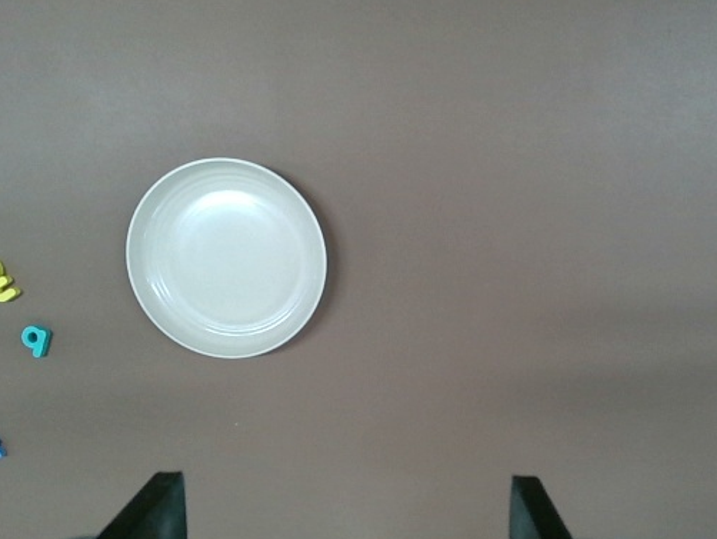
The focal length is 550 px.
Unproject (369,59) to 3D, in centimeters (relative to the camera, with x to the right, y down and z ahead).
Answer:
(1.1, -20.0, 53.2)

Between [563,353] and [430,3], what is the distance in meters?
0.37

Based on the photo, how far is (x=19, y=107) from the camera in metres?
0.57

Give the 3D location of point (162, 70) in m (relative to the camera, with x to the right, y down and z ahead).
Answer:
(-0.190, -0.192, 0.550)

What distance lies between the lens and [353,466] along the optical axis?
23.59 inches

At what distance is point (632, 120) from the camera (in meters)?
0.52

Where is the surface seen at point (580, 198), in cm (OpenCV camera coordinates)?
(21.9, -7.0, 53.5)

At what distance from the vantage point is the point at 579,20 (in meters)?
0.51

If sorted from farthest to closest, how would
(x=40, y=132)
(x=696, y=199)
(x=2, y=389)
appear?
(x=2, y=389)
(x=40, y=132)
(x=696, y=199)

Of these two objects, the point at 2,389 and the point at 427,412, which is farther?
the point at 2,389

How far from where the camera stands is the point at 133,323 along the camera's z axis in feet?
1.95

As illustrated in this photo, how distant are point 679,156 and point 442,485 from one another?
41.7 centimetres

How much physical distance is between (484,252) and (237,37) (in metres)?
0.32

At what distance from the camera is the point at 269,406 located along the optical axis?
596 millimetres

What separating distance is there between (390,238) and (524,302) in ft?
0.50

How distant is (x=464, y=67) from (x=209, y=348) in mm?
375

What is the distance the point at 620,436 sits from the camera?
56.8cm

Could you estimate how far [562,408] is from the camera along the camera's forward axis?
22.40 inches

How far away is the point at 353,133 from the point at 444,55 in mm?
114

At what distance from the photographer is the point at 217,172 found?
1.791 feet

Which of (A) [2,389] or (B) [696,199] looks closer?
(B) [696,199]

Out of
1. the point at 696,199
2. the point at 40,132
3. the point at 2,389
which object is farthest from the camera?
the point at 2,389
